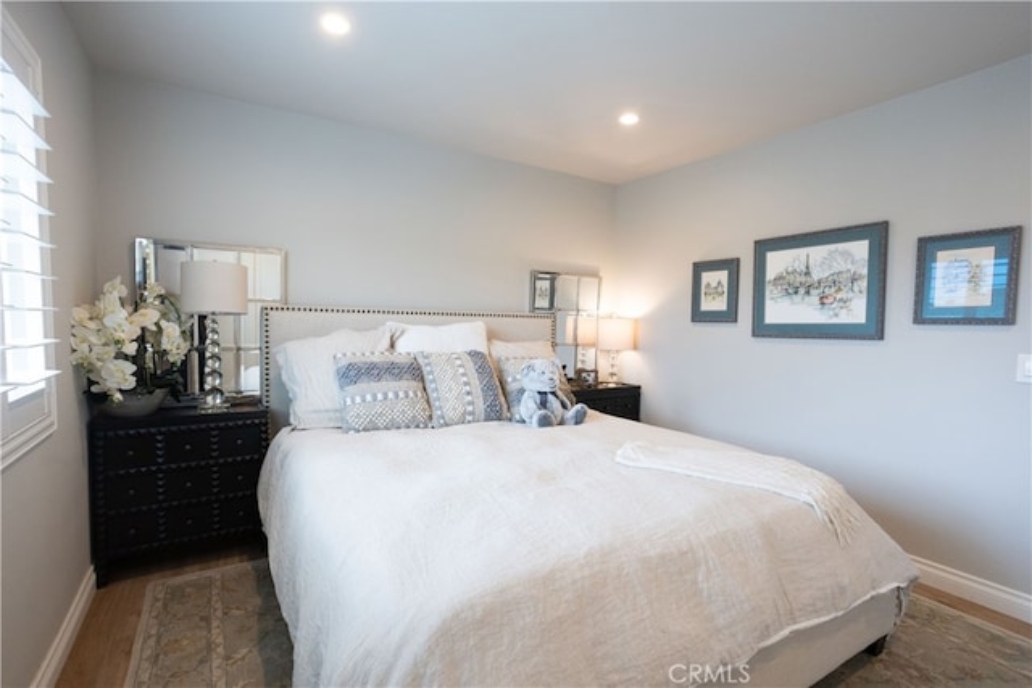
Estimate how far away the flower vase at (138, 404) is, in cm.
229.1
